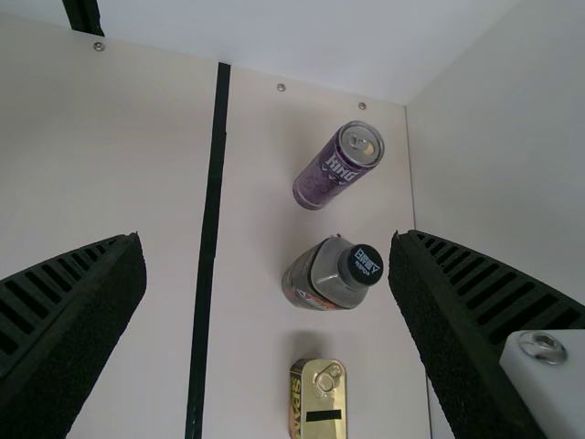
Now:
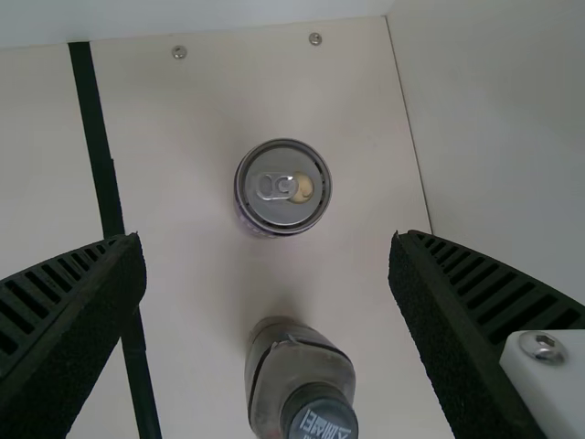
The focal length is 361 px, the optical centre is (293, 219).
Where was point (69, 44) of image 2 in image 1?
[219, 63]
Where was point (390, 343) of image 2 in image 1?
[379, 307]
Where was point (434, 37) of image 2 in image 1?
[435, 118]
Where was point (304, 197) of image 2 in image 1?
[369, 153]
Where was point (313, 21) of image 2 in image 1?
[362, 96]
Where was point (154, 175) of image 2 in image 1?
[250, 150]
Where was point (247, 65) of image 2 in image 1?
[319, 107]
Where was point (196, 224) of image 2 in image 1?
[268, 187]
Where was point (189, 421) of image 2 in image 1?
[231, 317]
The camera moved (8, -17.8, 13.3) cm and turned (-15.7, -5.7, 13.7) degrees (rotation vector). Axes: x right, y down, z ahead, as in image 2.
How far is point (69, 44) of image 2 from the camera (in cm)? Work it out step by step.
In image 1: (219, 63)
Lens distortion: small
With the camera's turn undone = (219, 63) rotated by (15.7, 5.7, -13.7) degrees = (194, -45)
Parallax in x = 194 - 69 = 125 px
Pixels from centre = 194 - 293 = -99 px
Depth = (focal length * move right - pixels from centre * move ahead) / parallax = (361 * 8 - (-99) * 13.3) / 125 = (2888 - (-1316.7)) / 125 = 4204.7 / 125 = 33.6 cm
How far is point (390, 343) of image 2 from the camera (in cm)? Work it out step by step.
In image 1: (379, 307)
Lens distortion: small
With the camera's turn undone = (379, 307) rotated by (15.7, 5.7, -13.7) degrees = (423, 181)
Parallax in y = 181 - 343 = -162 px
Pixels from centre = 181 - 219 = -38 px
Depth = (focal length * move down - pixels from centre * move ahead) / parallax = (361 * (-17.8) - (-38) * 13.3) / (-162) = (-6425.8 - (-505.4)) / (-162) = -5920.4 / (-162) = 36.5 cm
